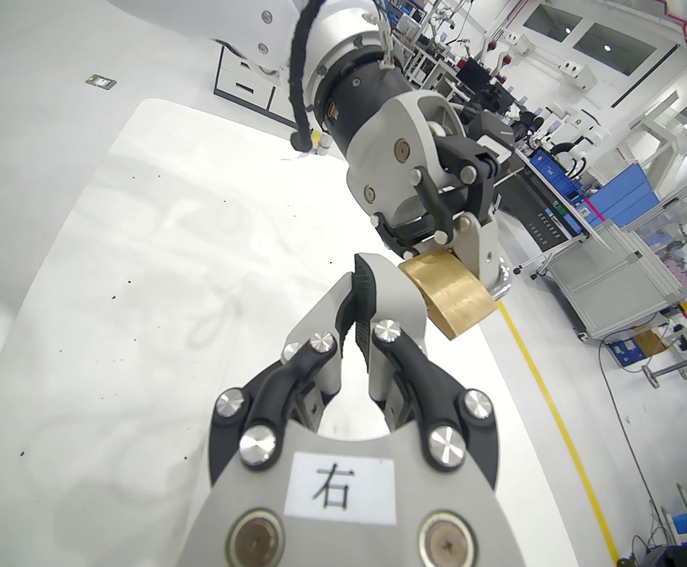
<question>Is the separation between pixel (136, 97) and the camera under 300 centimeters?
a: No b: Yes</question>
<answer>b</answer>
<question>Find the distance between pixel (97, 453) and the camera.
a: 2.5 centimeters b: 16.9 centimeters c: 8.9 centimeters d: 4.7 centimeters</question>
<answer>b</answer>
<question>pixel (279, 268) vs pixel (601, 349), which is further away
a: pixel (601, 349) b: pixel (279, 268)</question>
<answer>a</answer>
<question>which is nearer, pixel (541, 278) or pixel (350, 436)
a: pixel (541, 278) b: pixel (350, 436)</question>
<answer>b</answer>
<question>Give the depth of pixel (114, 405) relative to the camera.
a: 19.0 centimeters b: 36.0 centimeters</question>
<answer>a</answer>
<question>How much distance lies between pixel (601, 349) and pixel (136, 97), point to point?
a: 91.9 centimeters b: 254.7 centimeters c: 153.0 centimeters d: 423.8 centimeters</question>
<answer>d</answer>
